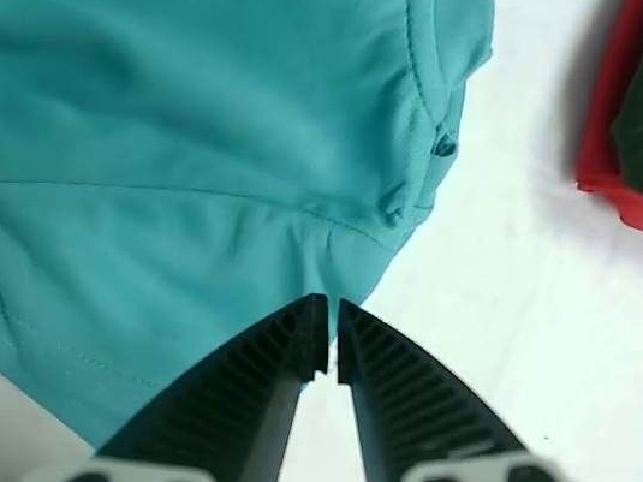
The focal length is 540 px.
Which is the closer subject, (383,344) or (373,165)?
(383,344)

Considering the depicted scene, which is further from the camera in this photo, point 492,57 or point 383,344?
point 492,57

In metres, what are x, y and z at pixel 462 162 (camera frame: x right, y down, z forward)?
(0.052, -0.029, 0.196)

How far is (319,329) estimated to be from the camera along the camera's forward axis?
13.0 cm

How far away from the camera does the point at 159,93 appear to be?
0.18 meters

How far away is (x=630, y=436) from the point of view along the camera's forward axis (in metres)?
0.21

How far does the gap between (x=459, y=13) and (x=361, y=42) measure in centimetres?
3.3

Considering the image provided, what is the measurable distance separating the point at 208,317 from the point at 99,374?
0.04m

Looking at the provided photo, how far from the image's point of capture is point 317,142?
0.602ft

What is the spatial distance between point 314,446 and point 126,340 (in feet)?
0.25

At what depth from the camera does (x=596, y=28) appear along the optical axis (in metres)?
0.19

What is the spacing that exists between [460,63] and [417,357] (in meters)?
0.11

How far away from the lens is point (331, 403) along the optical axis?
0.20 metres

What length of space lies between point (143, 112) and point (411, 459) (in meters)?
0.14

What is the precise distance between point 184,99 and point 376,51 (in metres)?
0.06

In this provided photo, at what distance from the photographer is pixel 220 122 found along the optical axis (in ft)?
0.59

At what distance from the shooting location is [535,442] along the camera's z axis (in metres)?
0.21

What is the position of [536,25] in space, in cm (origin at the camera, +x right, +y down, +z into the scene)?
(7.8, -7.8, 19.2)

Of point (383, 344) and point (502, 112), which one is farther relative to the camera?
point (502, 112)

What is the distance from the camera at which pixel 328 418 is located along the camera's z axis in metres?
0.20

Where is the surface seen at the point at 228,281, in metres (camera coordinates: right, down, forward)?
(-0.031, 0.014, 0.186)
